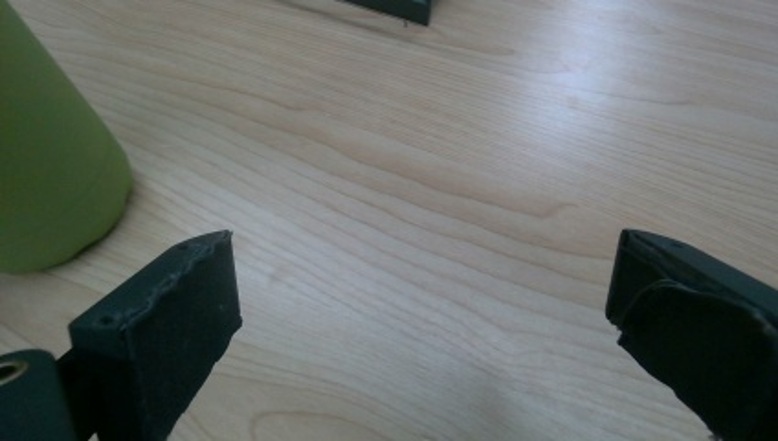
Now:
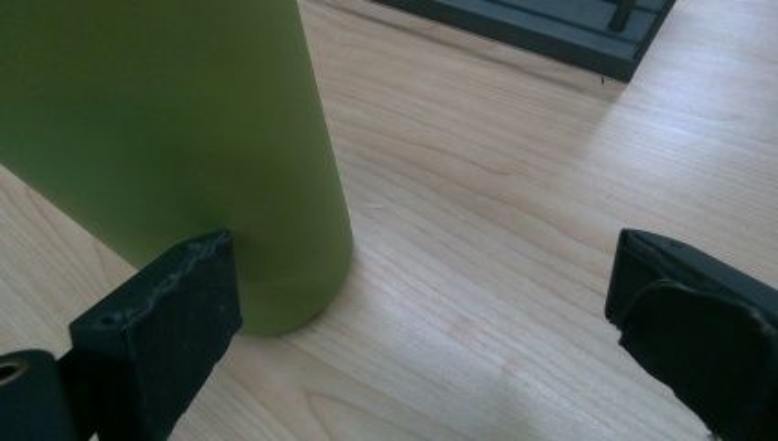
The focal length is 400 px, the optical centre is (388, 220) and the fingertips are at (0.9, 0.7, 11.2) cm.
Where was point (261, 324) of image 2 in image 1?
[24, 261]
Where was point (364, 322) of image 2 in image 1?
[142, 250]
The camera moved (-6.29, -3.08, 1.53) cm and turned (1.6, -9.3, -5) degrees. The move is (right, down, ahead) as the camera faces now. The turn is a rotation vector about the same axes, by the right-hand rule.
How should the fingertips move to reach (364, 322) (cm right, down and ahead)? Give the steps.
Same point in image 1: (142, 250)
Lens distortion: small
Without the rotation = (142, 250) rotated by (-1.6, 9.3, 5) degrees = (222, 241)
Parallax in x = 222 - 364 = -142 px
Pixels from centre = 222 - 388 = -166 px
Depth = (focal length * move right - pixels from centre * move ahead) / parallax = (400 * (-6.29) - (-166) * 1.53) / (-142) = (-2516 - (-253.98)) / (-142) = -2262.02 / (-142) = 15.9 cm
Right of the camera = (x - centre x) * depth / focal length = (364 - 388) * 15.9 / 400 = -1.0 cm
Down from the camera = (y - centre y) * depth / focal length = (322 - 220) * 15.9 / 400 = 4.1 cm
From the fingertips = (right, down, depth) - fingertips = (-1.0, 4.1, 15.9) - (0.9, 0.7, 11.2) = (-1.9, 3.4, 4.7) cm
Between the fingers? no
